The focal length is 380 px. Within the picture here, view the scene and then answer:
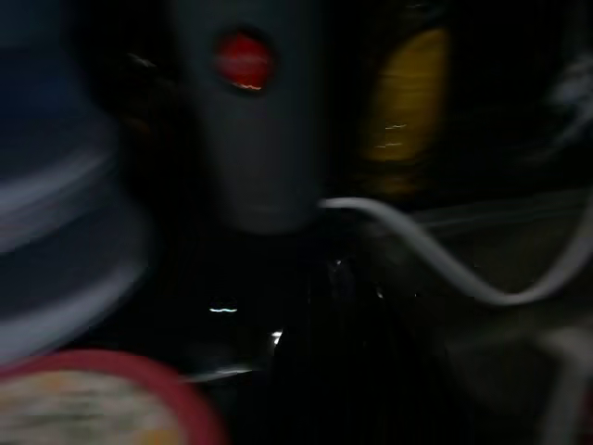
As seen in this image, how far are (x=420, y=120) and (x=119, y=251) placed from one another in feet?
1.002

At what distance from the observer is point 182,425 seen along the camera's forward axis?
206mm

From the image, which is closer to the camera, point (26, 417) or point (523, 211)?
point (26, 417)

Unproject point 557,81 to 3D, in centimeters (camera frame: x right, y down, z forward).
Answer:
(28.0, -15.6, 40.3)

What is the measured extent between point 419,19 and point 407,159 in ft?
0.446

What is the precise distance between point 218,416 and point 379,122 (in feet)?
0.975

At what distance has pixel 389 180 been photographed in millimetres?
407

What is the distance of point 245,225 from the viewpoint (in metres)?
0.344

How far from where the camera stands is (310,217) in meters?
0.356

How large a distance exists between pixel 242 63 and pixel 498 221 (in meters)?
0.331

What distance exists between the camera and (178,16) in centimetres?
24.6

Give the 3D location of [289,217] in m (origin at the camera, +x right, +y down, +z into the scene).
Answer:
(-0.009, -0.006, 0.341)

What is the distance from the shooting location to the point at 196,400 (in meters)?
0.217

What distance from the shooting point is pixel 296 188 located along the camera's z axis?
1.075 ft

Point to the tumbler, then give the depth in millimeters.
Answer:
(246, 112), 274 millimeters

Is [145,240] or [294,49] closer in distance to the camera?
[294,49]

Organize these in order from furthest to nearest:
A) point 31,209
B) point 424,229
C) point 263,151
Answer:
point 424,229 → point 263,151 → point 31,209

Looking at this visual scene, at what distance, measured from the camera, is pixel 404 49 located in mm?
336
